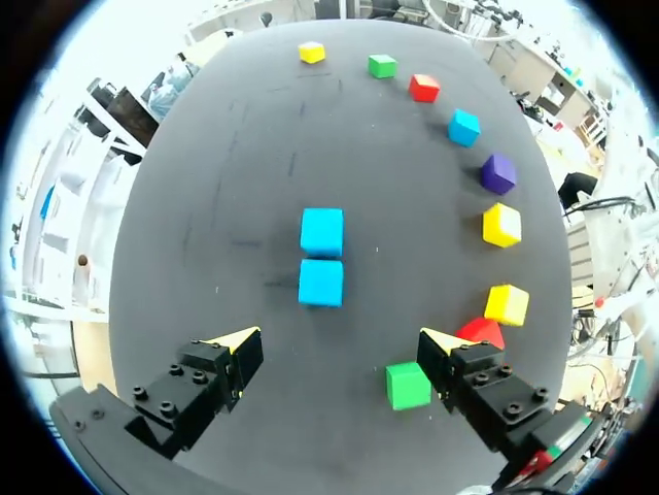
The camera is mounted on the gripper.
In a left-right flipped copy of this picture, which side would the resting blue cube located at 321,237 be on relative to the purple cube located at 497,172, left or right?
right

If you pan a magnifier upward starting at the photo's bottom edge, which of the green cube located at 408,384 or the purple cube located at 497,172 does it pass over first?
the green cube

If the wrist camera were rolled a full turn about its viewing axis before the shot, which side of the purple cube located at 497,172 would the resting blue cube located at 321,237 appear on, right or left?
left

